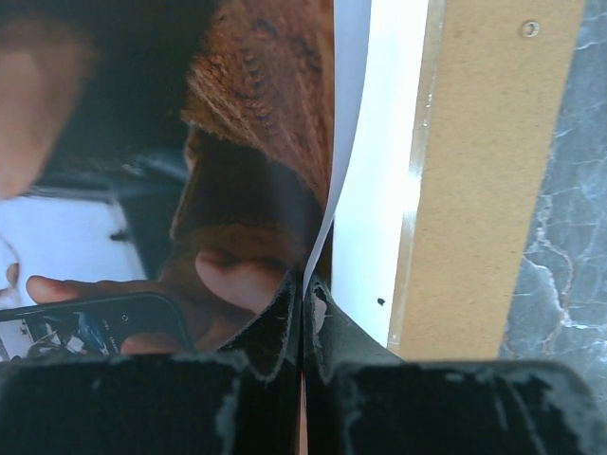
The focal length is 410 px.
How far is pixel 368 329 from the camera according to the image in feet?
0.536

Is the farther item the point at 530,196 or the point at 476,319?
the point at 476,319

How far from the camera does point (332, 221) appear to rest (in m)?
0.142

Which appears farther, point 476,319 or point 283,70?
point 476,319

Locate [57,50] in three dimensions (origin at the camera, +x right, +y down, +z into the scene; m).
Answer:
(-0.076, -0.055, 0.127)

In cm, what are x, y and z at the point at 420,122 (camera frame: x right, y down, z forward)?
(3.7, -3.3, 13.0)

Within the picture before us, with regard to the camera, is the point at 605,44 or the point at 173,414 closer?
the point at 173,414

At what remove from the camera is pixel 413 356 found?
16.9 cm

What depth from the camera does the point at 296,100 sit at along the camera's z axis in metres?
0.127

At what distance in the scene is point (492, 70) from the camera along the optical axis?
0.122 metres

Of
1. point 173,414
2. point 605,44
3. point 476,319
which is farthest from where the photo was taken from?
point 476,319

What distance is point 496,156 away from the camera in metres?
0.133

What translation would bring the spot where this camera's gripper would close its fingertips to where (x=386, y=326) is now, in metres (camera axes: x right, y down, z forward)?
(0.033, 0.021, 0.014)

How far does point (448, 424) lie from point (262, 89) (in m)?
0.115

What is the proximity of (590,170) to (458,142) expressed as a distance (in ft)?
0.157

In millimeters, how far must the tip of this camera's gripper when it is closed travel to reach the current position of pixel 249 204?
34

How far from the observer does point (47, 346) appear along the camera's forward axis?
0.168 metres

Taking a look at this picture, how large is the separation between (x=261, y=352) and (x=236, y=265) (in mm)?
75

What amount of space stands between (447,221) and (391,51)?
0.197 feet

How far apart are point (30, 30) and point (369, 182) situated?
0.377ft

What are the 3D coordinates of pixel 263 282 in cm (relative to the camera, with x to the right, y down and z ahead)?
(-1.5, 2.1, 15.3)

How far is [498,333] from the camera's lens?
0.160m

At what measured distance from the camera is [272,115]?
13.0 cm

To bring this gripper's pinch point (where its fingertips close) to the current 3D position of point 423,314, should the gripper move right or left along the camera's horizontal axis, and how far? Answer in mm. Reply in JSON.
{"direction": "right", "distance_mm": 47}

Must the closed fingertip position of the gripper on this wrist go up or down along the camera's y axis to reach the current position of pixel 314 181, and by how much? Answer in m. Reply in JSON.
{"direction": "up", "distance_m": 0.034}

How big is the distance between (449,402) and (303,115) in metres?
0.109

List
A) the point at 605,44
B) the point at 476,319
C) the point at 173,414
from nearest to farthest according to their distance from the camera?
1. the point at 173,414
2. the point at 605,44
3. the point at 476,319
